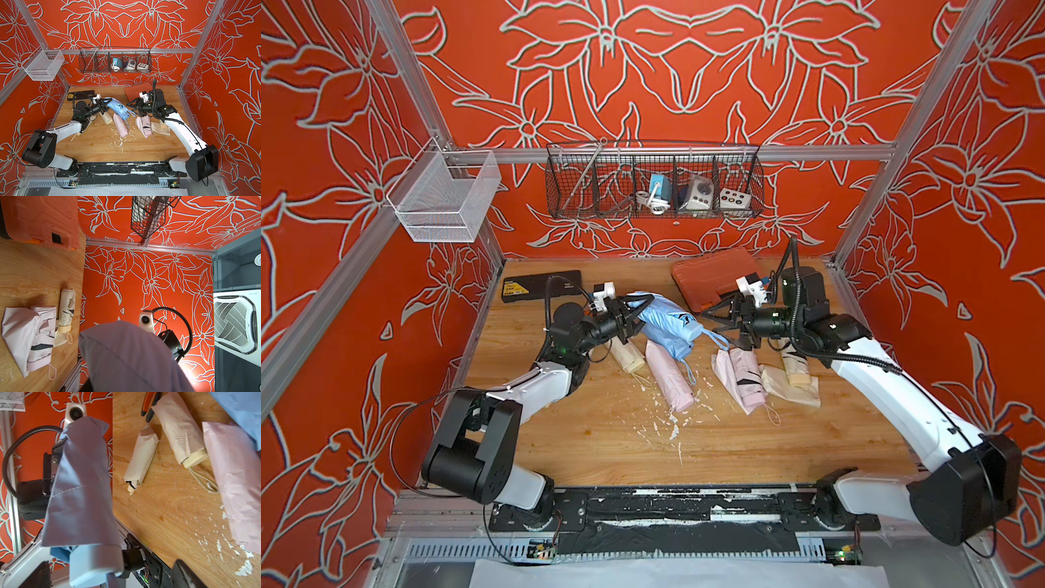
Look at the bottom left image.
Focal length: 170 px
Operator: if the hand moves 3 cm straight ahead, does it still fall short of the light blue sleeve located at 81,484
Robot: yes
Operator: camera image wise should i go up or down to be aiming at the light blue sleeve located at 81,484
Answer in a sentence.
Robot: Head up to aim at the light blue sleeve located at 81,484.
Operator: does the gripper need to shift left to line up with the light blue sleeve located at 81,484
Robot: yes
